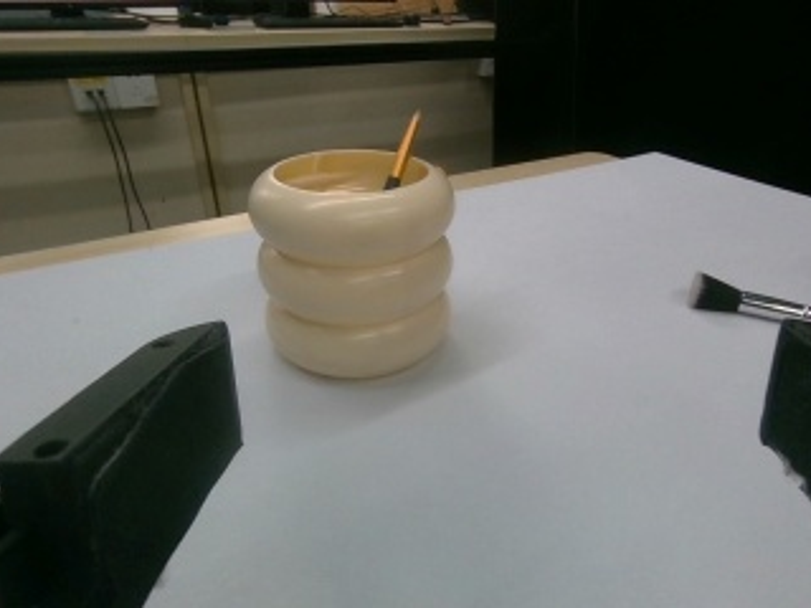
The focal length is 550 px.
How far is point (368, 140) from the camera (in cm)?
171.1
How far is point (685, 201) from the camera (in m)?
0.55
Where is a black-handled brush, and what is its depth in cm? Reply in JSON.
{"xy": [713, 297], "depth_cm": 35.3}
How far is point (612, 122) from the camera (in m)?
1.46
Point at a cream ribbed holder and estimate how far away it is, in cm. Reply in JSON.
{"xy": [356, 249], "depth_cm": 24.7}
